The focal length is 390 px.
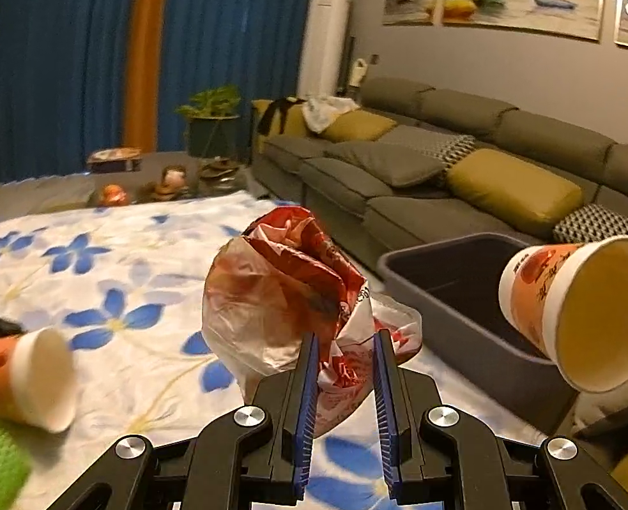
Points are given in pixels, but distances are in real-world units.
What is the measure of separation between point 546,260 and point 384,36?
3260mm

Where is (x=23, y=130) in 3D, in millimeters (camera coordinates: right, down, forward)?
(-2339, -961, 2345)

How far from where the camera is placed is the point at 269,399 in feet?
0.292

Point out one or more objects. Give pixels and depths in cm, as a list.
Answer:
- white-orange cup (26, 378): 18.4 cm
- crumpled red-and-white plastic bag (282, 302): 13.5 cm
- tall white air conditioner (324, 40): 296.5 cm
- flowered cloth (128, 289): 38.7 cm
- bin (454, 289): 49.1 cm
- grey sofa (552, 144): 158.9 cm

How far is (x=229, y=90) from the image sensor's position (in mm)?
1385

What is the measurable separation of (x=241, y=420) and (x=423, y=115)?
254.2cm

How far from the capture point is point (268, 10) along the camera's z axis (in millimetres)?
2898

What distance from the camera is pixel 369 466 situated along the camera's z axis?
9.20 inches

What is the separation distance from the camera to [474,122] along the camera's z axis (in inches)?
77.97

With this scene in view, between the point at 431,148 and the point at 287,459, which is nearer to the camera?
the point at 287,459

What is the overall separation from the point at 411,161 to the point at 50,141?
2.733m

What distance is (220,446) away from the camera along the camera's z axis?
7.0cm

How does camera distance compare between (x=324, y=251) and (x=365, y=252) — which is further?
(x=365, y=252)

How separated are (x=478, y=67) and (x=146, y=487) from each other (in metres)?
2.618

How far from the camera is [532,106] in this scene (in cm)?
183.5

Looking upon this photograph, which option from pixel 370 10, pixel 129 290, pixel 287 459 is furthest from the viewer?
pixel 370 10

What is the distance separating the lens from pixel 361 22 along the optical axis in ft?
9.959

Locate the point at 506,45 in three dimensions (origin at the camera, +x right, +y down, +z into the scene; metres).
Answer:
(1.135, -1.269, 1.890)
